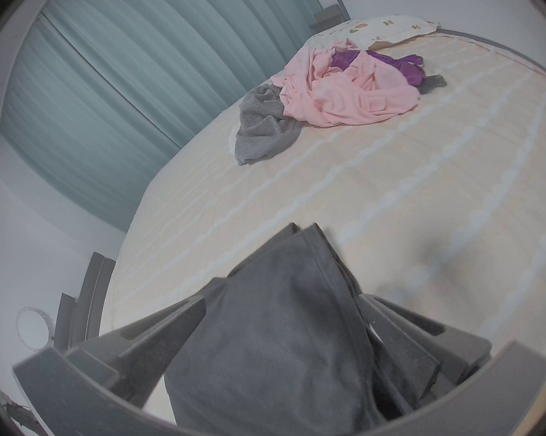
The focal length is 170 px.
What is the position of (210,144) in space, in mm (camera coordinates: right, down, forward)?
(-259, -306, 640)

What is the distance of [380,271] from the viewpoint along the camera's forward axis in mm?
128

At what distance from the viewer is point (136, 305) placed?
0.35m

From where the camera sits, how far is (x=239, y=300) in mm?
176

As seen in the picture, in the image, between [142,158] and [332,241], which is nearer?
[332,241]

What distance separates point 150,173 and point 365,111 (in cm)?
190.6

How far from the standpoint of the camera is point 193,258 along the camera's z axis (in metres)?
0.29

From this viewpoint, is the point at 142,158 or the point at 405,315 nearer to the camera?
the point at 405,315

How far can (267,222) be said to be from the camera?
0.767 feet

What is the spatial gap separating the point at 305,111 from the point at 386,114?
13.5cm

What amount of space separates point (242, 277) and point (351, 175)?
0.596 feet

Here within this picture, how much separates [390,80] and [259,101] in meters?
0.25

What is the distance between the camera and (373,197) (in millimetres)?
165

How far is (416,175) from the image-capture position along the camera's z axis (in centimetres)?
14.6

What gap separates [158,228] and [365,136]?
0.60 m

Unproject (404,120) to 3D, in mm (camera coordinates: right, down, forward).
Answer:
(195, -145, 185)

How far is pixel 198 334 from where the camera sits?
0.17 m

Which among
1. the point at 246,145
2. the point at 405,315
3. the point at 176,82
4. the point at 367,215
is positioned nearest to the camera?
the point at 405,315

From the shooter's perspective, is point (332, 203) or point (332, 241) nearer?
point (332, 241)

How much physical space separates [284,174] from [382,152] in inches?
5.84

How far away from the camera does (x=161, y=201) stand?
64.2 cm

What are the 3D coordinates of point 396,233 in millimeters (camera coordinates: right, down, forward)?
(116, 15, 135)

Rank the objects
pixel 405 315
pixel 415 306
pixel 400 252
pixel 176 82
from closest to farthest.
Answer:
pixel 405 315 → pixel 415 306 → pixel 400 252 → pixel 176 82
